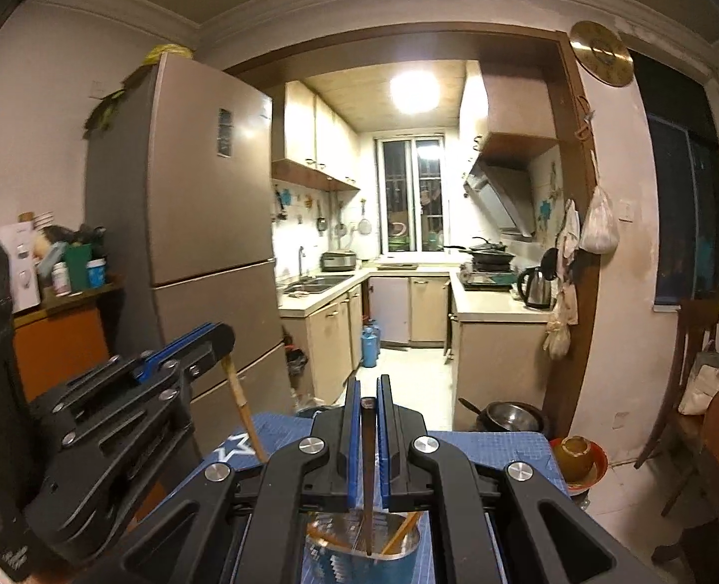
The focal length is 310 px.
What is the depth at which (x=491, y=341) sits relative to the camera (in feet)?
4.609

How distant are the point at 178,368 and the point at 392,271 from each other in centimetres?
296.0

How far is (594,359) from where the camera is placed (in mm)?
1014

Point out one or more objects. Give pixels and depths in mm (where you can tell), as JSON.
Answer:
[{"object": "wooden chair", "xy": [687, 362]}, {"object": "metal pot", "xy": [511, 415], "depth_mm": 1355}, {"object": "orange cabinet", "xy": [62, 344]}, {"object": "blue star-patterned cloth", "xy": [507, 448], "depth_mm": 567}, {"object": "bowl", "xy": [574, 455], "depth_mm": 894}, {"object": "tall fridge", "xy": [192, 214], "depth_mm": 778}]

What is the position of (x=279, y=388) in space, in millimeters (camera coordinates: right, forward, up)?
(-340, 1226, -406)

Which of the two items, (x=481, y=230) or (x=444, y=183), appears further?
(x=444, y=183)

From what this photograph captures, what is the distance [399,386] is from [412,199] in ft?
6.842

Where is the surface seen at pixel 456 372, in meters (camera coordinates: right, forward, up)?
(0.529, 1.575, -0.436)

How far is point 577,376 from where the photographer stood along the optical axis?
108.0 centimetres

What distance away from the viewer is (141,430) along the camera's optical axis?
0.076 metres

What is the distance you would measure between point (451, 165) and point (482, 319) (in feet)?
7.693

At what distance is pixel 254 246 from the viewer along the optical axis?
3.521 ft

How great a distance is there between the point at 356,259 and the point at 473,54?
2.308 m

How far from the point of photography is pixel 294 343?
171.4cm

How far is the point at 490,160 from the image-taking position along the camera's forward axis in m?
1.750

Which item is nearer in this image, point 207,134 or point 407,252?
point 207,134

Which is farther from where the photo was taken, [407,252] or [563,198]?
[407,252]

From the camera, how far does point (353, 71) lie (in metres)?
1.740
